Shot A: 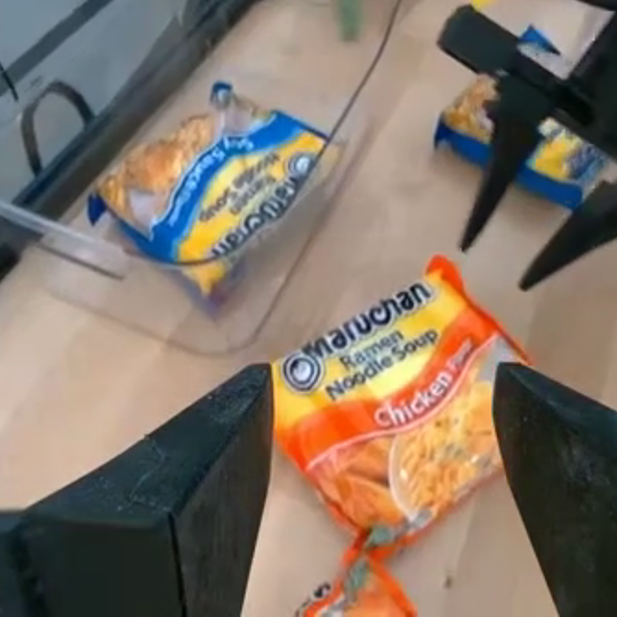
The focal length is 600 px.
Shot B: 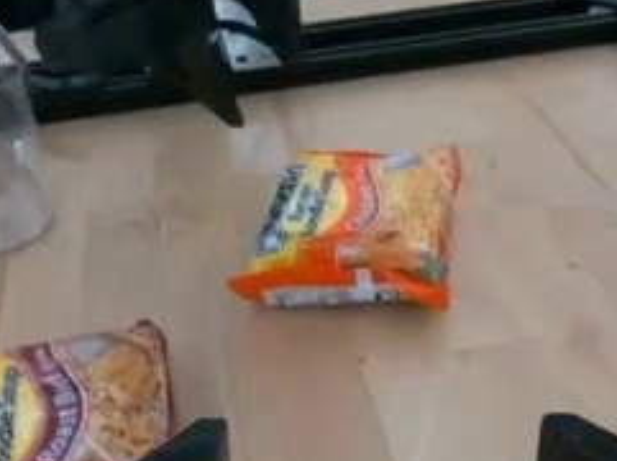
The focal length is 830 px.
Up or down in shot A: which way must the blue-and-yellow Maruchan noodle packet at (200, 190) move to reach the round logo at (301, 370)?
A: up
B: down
B

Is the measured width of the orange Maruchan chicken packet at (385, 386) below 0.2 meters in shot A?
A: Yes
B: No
A

